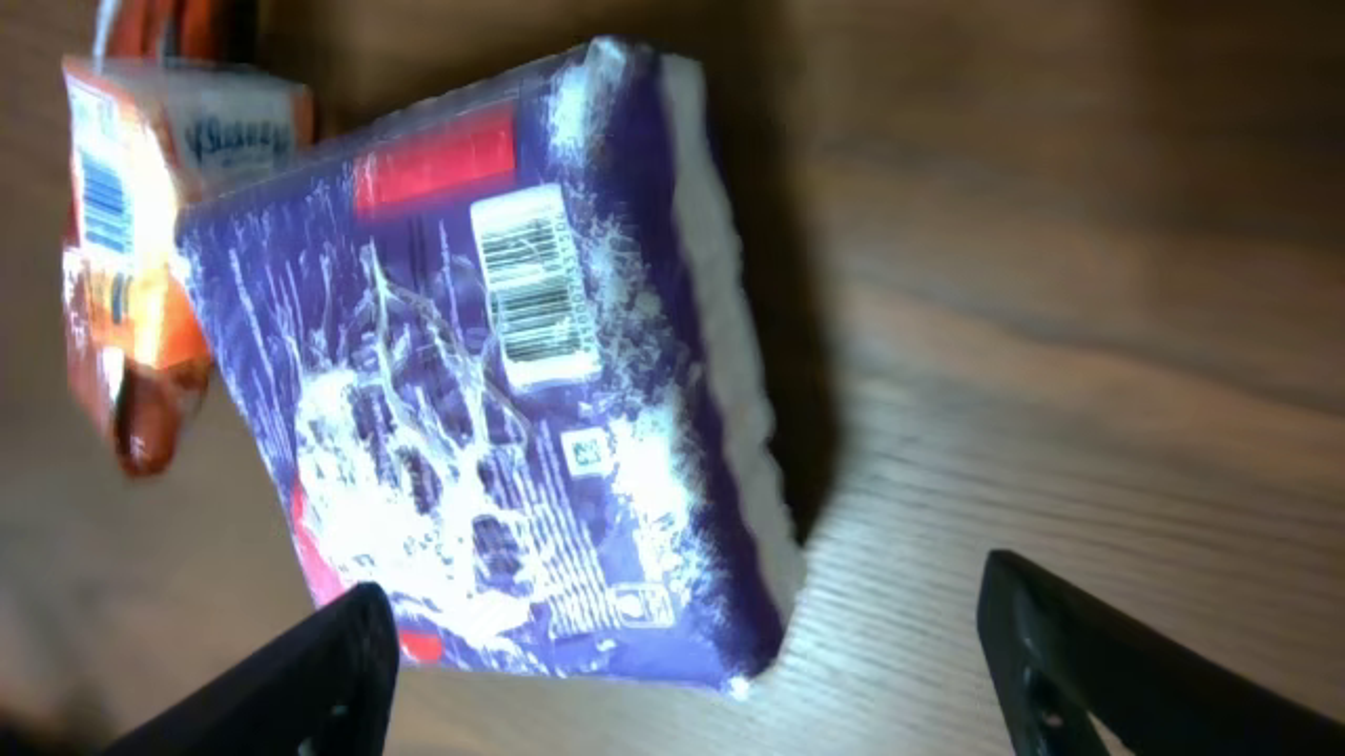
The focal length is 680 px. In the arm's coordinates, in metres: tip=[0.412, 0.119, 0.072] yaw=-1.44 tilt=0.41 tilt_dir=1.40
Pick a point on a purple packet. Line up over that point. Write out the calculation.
Purple packet: pixel (505, 379)
Going straight down, the gripper lands at: (749, 498)
Offset right in the picture ~ -0.043 m
Offset up in the picture ~ 0.023 m
Picture right, in the arm's axes = (cos(yaw), sin(yaw)) = (cos(-1.44), sin(-1.44)) = (0.130, -0.991)
Picture up, in the arm's axes = (-sin(yaw), cos(yaw)) = (0.991, 0.130)
Move = offset right * picture right + offset up * picture up = -0.043 * (0.130, -0.991) + 0.023 * (0.991, 0.130) = (0.017, 0.046) m
New position = tip + move = (0.412, 0.119) + (0.017, 0.046) = (0.429, 0.165) m
Length of the move = sqrt(0.017**2 + 0.046**2) = 0.049 m
Lined up to begin with (within 0.02 m)? 0.049 >= 0.02, so no
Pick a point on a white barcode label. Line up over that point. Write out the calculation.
White barcode label: pixel (532, 284)
Going straight down, the gripper lands at: (749, 498)
Offset right in the picture ~ -0.037 m
Offset up in the picture ~ 0.041 m
Picture right, in the arm's axes = (cos(yaw), sin(yaw)) = (cos(-1.44), sin(-1.44)) = (0.130, -0.991)
Picture up, in the arm's axes = (-sin(yaw), cos(yaw)) = (0.991, 0.130)
Move = offset right * picture right + offset up * picture up = -0.037 * (0.130, -0.991) + 0.041 * (0.991, 0.130) = (0.036, 0.042) m
New position = tip + move = (0.412, 0.119) + (0.036, 0.042) = (0.448, 0.161) m
Length of the move = sqrt(0.036**2 + 0.042**2) = 0.055 m
Lined up to begin with (within 0.02 m)? 0.055 >= 0.02, so no
